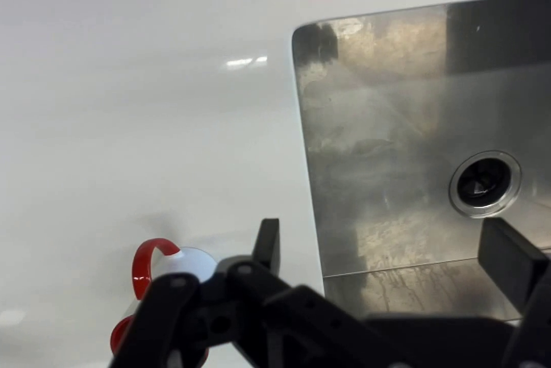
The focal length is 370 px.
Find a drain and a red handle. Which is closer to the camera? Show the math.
Drain: pixel (485, 180), depth ≈ 61.8 cm
Red handle: pixel (141, 266), depth ≈ 33.3 cm
Compare the depths: 33.3 < 61.8
Closer: red handle
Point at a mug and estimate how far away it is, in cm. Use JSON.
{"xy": [184, 259], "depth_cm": 43.1}
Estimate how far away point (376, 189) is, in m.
0.592
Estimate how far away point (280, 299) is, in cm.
9.3
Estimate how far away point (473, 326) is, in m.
0.093
